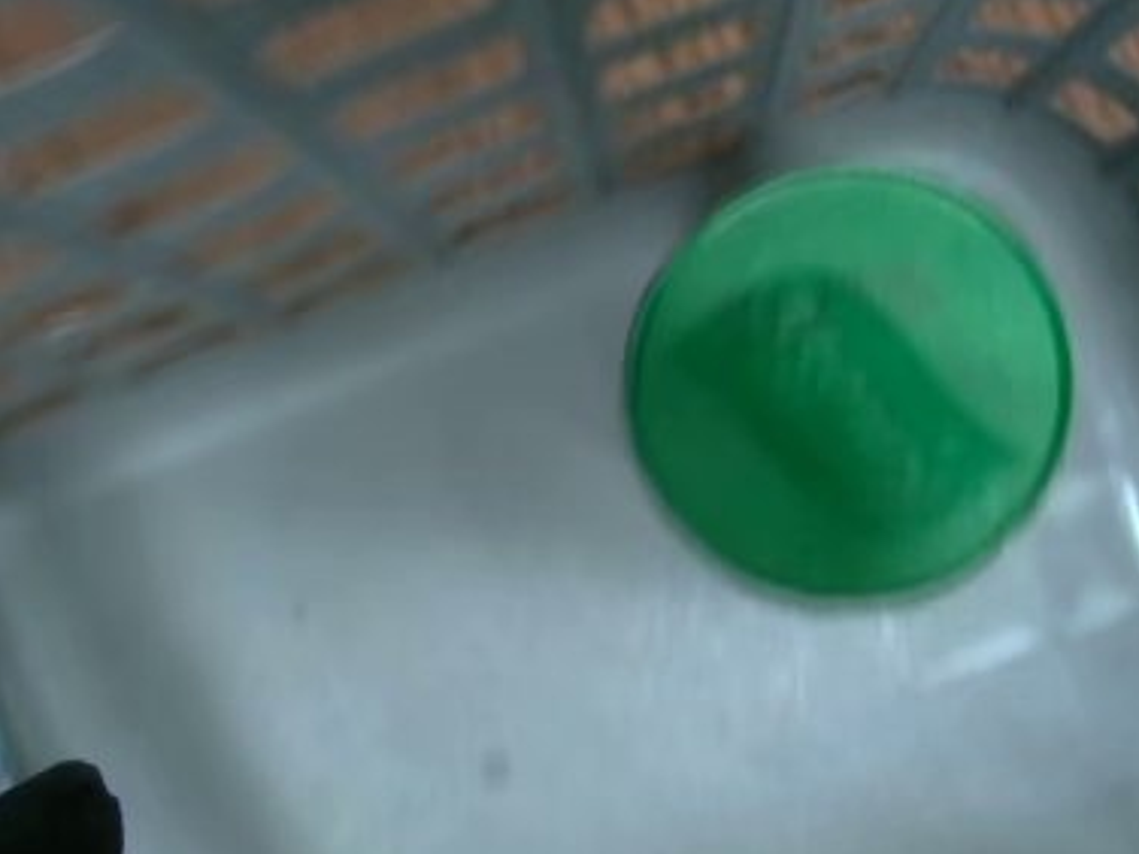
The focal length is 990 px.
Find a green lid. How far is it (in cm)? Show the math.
Location: (849, 343)
Edge pixels: (700, 536), (1006, 230)
Apparent size = sqrt((1006 - 700)^2 + (536 - 230)^2) = 433 px
Actual size: about 6.3 cm
Depth = focal length * actual size / apparent size = 990 * 6.3 / 433 = 14.4 cm
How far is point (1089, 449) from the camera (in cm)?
22.9
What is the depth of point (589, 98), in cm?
15.3
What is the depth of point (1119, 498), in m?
0.230
